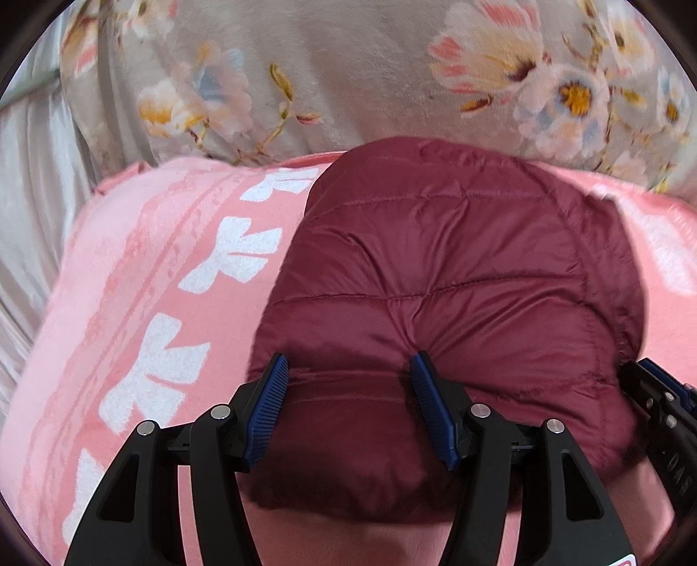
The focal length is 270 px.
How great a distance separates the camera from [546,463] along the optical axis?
46 mm

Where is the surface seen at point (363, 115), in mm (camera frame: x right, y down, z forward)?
(21, -268, 345)

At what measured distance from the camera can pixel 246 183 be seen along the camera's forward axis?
351mm

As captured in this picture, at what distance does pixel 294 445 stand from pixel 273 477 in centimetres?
1.7

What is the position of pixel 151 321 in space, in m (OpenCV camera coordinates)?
(-0.189, 0.027, 0.206)

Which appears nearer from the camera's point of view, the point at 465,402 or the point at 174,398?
the point at 465,402

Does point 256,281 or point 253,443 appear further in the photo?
point 256,281

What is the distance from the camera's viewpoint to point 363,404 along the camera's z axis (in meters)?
0.101

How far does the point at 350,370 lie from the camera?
0.114 meters

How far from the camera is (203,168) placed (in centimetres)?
39.1

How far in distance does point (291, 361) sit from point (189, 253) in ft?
0.762

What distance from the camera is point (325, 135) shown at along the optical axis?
1.260ft

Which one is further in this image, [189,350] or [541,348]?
[189,350]

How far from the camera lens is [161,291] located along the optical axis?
0.234 metres

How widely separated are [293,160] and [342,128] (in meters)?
0.104

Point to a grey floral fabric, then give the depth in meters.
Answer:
(331, 79), 0.295 meters

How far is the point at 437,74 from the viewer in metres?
0.264

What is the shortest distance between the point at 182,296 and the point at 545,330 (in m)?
0.283

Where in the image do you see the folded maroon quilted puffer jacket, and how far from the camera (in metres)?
(440, 279), 0.122 metres
